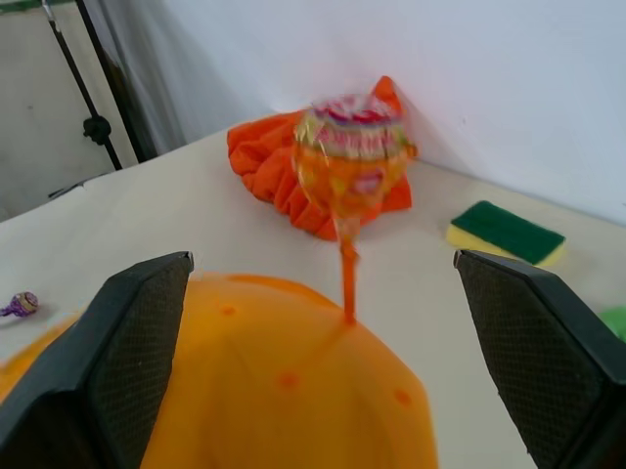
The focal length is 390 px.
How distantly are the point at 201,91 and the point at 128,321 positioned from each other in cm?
103.6

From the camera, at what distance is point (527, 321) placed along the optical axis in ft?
0.24

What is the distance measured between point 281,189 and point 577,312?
42.6 cm

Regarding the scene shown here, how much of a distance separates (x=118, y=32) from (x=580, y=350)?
142.8 cm

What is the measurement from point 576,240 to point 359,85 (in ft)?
1.28

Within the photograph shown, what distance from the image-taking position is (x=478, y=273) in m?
0.09

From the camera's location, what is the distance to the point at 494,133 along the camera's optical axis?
0.50 metres

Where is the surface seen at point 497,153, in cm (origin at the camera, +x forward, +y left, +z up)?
(51.2, -25.4, 10.7)

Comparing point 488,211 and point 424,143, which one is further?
point 424,143

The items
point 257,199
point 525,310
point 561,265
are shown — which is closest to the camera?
point 525,310

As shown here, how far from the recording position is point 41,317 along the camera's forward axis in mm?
404

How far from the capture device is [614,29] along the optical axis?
0.36 meters

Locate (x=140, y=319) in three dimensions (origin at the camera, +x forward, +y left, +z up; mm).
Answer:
(72, 31, -16)

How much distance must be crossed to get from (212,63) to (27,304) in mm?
697

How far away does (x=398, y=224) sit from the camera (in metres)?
0.49

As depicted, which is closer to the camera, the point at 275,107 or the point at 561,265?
the point at 561,265

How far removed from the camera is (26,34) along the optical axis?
0.90 m

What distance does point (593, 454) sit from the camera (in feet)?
0.20

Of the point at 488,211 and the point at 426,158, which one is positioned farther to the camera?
the point at 426,158

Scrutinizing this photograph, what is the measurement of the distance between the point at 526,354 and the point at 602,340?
1.4 centimetres

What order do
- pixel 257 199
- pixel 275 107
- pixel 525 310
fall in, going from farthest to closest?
pixel 275 107 → pixel 257 199 → pixel 525 310

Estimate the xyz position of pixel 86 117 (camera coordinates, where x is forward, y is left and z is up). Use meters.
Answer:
(1.020, 0.591, 0.310)

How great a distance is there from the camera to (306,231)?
1.572 ft
